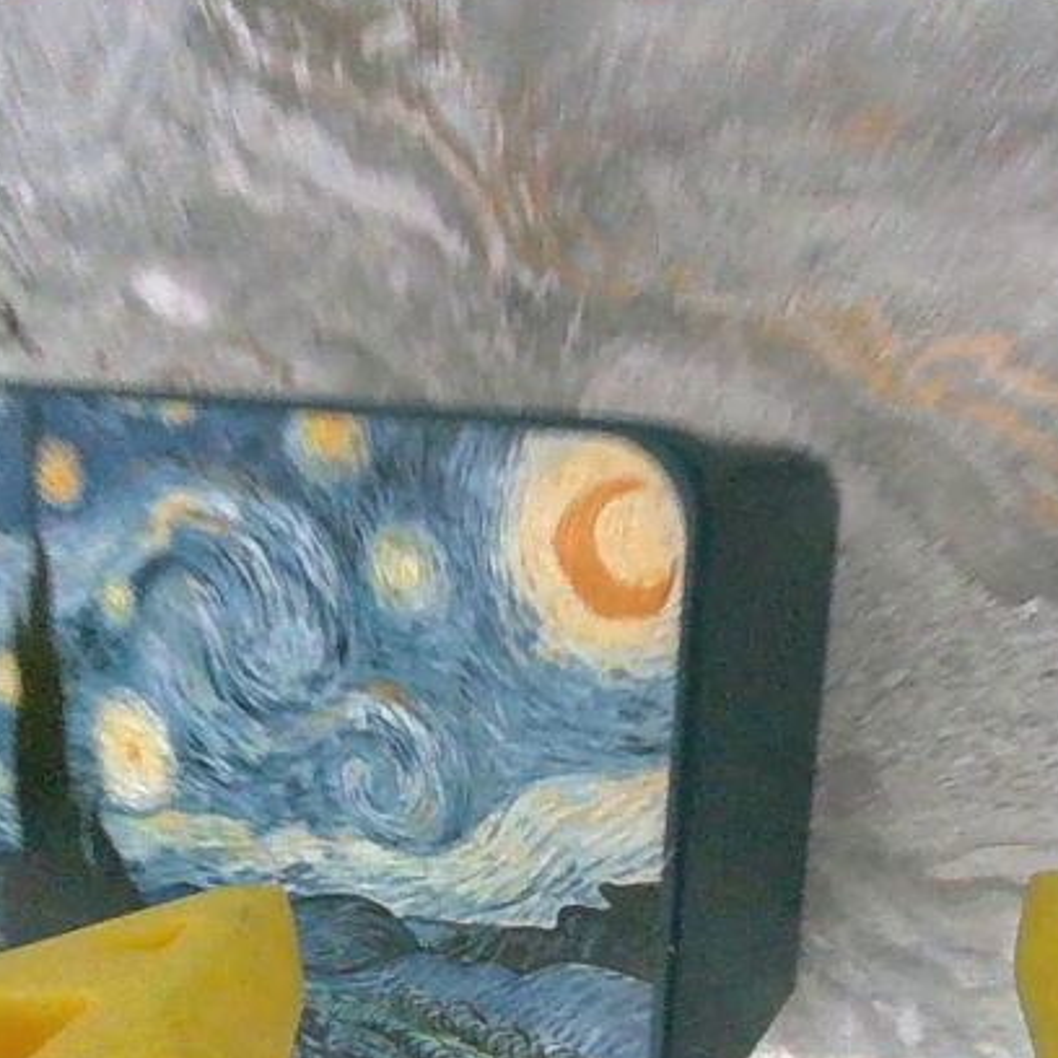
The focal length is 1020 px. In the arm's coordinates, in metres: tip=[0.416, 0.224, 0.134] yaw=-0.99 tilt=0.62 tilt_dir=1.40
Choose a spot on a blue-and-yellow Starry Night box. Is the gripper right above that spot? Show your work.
Blue-and-yellow Starry Night box: at (468, 680)
Spot straight below the gripper: (931, 703)
Gap right in the image ~ -0.053 m
Gap up in the image ~ 0.013 m
Image right, in the arm's axes = (cos(yaw), sin(yaw)) = (cos(-0.99), sin(-0.99)) = (0.549, -0.836)
Image up, in the arm's axes = (-sin(yaw), cos(yaw)) = (0.836, 0.549)
Move = gap right * image right + gap up * image up = -0.053 * (0.549, -0.836) + 0.013 * (0.836, 0.549) = (-0.018, 0.051) m
Target = tip + move = (0.416, 0.224) + (-0.018, 0.051) = (0.398, 0.275) m
Length of the move = sqrt((-0.018)**2 + 0.051**2) = 0.054 m
Lined up (within 0.02 m)? 0.054 >= 0.02, so no
